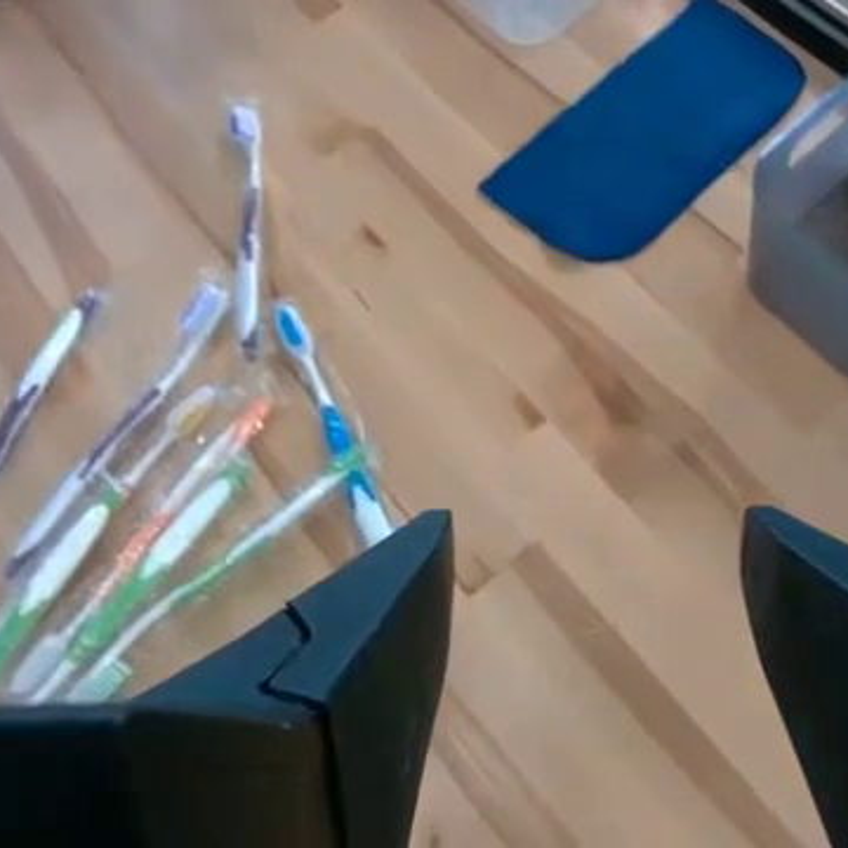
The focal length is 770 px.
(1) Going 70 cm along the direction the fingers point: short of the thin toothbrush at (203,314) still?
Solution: No.
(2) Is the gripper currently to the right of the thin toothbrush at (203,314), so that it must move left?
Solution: Yes.
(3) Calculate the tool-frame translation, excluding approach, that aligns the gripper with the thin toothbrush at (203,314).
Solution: 20.3 cm left, 4.2 cm down.
